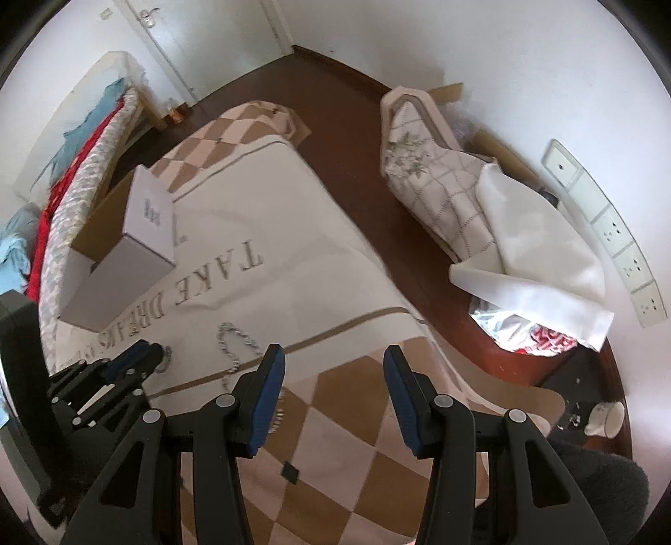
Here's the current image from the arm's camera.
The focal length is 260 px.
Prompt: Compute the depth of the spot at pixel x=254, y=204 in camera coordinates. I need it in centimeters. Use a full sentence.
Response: The spot at pixel x=254, y=204 has a depth from the camera of 22.9 centimeters.

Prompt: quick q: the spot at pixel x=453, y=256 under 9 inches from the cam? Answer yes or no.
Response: no

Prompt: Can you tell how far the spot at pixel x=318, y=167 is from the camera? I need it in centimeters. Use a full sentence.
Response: Measured from the camera, the spot at pixel x=318, y=167 is 85.6 centimeters away.

